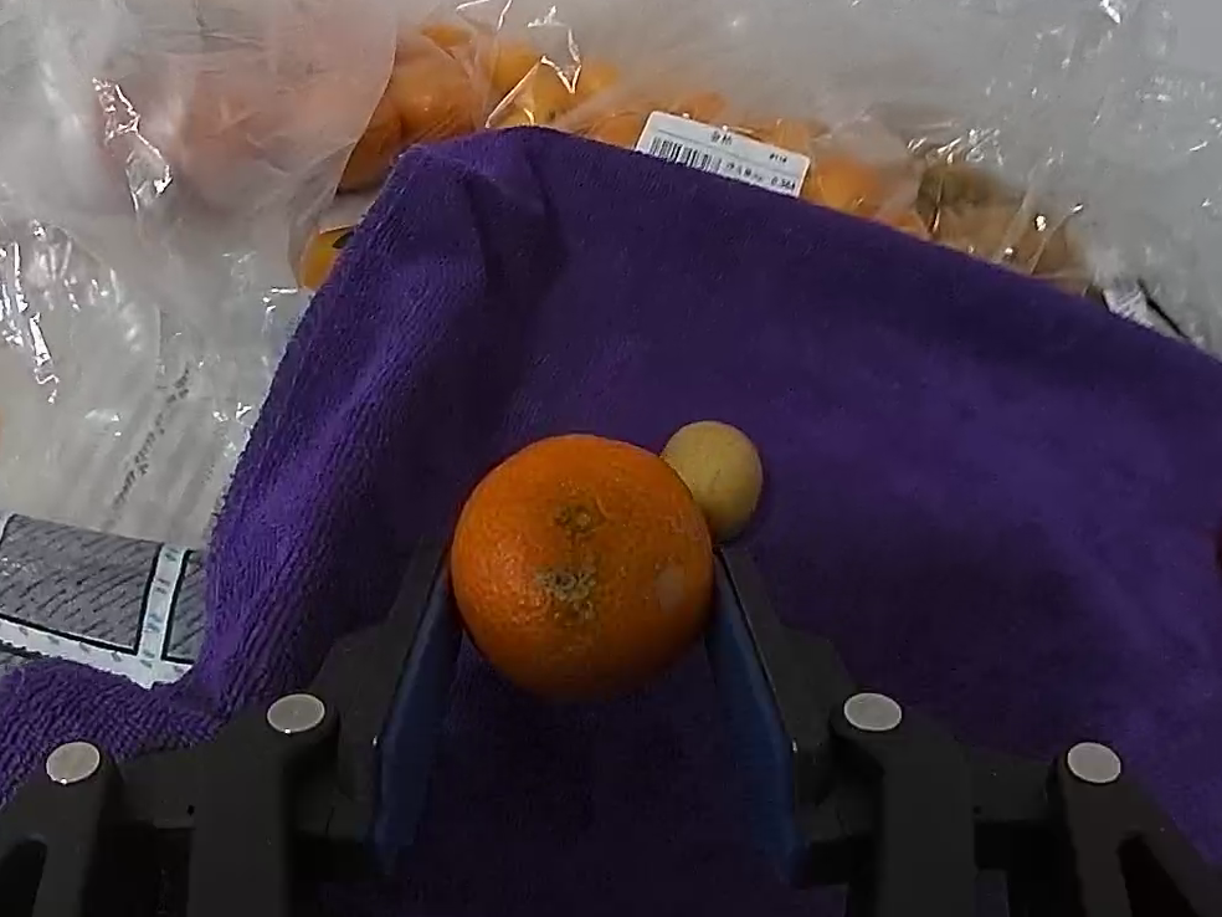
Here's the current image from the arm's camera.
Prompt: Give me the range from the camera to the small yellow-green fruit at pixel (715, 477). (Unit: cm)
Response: 15.5 centimeters

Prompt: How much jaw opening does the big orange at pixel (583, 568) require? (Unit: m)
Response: 0.038 meters

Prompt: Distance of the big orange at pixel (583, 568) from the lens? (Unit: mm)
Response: 99 millimeters

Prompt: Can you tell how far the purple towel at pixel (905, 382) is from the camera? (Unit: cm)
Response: 21.7 centimeters

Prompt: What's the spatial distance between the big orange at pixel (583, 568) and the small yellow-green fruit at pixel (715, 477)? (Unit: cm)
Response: 6.2 centimeters

